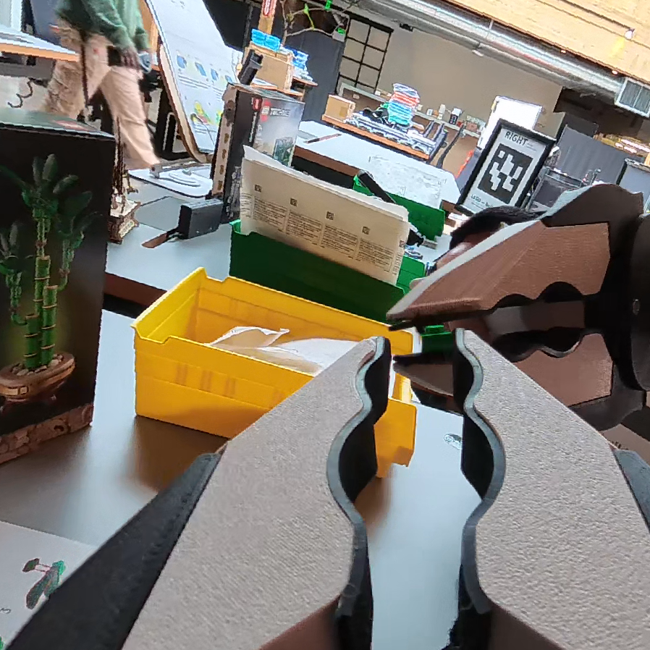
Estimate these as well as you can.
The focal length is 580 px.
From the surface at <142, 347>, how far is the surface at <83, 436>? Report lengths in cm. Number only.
9.7
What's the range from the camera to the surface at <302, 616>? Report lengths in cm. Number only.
6.7
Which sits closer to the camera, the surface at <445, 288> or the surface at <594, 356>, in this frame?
surface at <445, 288>
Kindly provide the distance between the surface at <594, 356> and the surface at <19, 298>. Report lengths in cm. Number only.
42.7
